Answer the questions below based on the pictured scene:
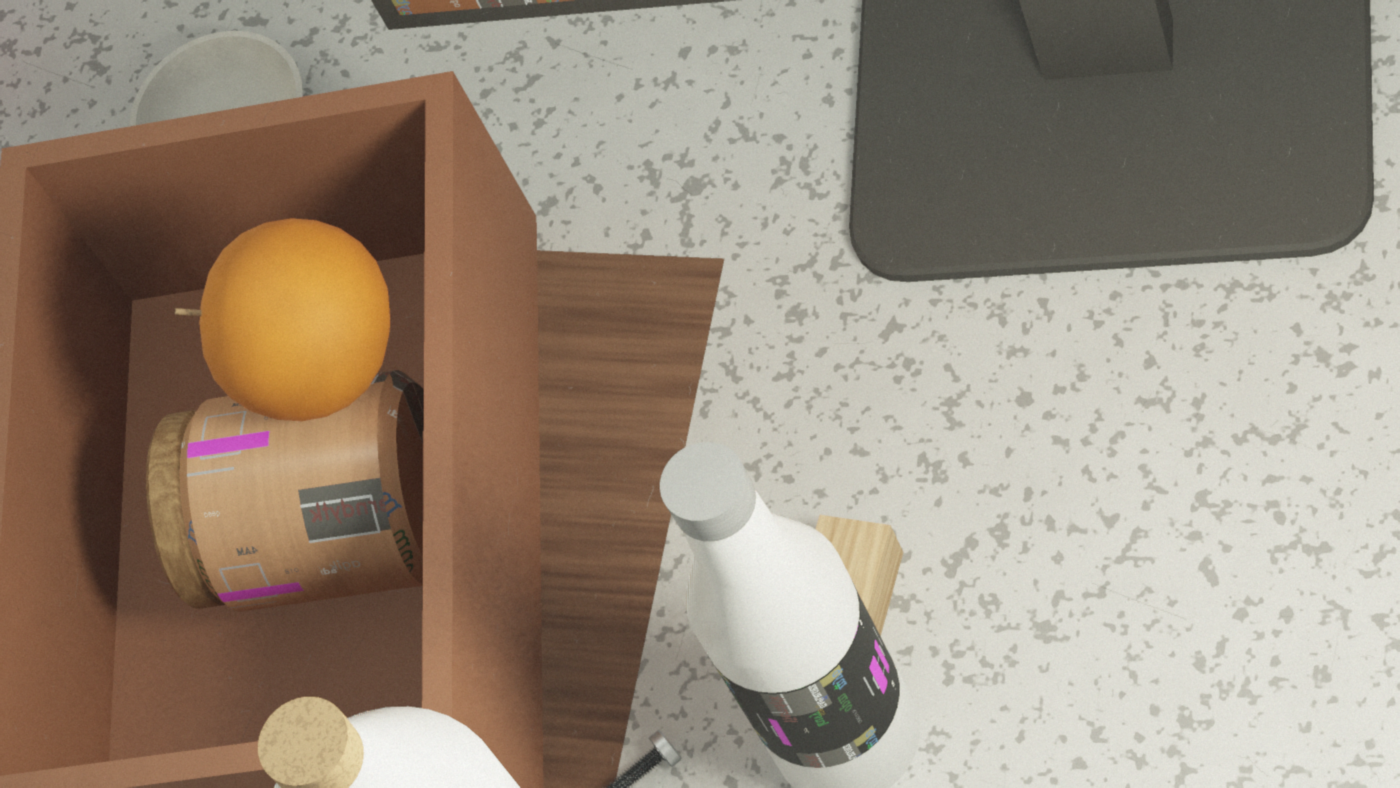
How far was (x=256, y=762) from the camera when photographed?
1.35 metres

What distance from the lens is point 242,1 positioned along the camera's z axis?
5.517 ft

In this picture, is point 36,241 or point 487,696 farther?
point 36,241

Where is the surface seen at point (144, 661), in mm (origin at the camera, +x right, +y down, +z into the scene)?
(-235, 113, 1526)

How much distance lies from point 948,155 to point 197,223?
1.068 feet

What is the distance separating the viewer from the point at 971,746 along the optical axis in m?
1.42

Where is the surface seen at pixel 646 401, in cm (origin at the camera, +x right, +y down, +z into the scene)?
(-2.3, 0.3, 152.6)

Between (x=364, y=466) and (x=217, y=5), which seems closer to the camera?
(x=364, y=466)

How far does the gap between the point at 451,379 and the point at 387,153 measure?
0.14 m

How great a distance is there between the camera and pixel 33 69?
5.559ft

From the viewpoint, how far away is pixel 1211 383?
146.4 cm

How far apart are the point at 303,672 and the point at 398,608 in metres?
0.05

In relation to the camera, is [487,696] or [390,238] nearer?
[487,696]

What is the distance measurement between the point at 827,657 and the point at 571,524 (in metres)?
0.23

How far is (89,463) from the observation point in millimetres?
1535

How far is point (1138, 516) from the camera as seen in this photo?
1444 millimetres

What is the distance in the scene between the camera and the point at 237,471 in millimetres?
1452
